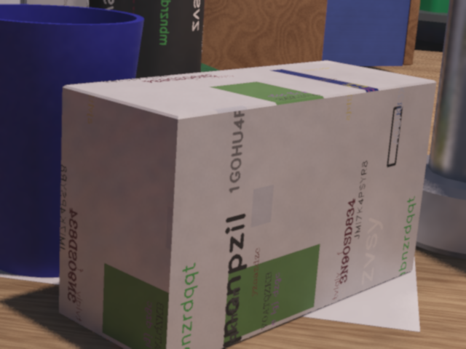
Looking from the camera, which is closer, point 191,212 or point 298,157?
point 191,212

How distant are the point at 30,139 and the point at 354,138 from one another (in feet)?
0.429

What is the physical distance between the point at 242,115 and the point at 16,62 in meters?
0.101

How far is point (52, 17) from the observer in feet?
1.368

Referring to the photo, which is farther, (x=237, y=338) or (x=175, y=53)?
(x=175, y=53)

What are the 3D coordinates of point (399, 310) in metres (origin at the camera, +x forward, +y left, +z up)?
(0.378, -0.070, -0.057)

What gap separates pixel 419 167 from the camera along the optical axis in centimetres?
40.5

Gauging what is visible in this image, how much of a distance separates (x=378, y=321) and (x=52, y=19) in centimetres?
20.1

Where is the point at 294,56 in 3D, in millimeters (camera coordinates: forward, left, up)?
(922, -63, 121)

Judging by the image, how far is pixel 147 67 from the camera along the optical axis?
0.615 metres

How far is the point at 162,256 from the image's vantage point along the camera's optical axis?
30.3 centimetres

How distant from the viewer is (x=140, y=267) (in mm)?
312

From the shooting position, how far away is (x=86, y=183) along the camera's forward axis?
0.326 metres

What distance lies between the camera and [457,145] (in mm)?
448

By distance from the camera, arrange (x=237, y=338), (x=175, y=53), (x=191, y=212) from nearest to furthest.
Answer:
1. (x=191, y=212)
2. (x=237, y=338)
3. (x=175, y=53)

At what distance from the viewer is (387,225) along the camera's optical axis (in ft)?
1.301

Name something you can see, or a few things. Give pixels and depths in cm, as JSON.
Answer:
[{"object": "cup", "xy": [38, 115], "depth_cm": 35.9}]

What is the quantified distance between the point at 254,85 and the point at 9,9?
128mm
